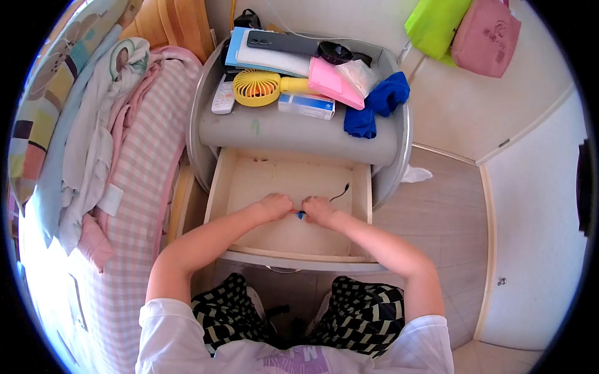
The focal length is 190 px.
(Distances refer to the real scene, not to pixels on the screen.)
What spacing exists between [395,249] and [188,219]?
19.32 inches

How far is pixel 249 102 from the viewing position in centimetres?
34.4

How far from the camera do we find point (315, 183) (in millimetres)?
592

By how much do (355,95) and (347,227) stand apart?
27.9cm

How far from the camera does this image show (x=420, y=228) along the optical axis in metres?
0.77

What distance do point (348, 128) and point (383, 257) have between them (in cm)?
26.5

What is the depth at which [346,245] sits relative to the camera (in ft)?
1.76

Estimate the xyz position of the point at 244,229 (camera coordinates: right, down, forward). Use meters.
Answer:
(-0.110, 0.083, 0.364)

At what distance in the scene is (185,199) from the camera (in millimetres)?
445

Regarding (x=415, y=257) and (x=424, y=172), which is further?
(x=424, y=172)

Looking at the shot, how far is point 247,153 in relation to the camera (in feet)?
1.95

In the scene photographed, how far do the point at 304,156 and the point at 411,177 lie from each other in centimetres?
49.4

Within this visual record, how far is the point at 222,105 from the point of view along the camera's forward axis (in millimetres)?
356

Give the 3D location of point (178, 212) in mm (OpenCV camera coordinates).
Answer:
(-318, 64, 429)

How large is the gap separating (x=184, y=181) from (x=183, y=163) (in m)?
0.05

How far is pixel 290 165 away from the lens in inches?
23.79

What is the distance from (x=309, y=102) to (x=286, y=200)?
246mm

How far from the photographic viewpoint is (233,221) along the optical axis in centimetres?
34.8

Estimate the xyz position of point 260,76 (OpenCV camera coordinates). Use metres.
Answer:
(-0.081, -0.222, 0.334)
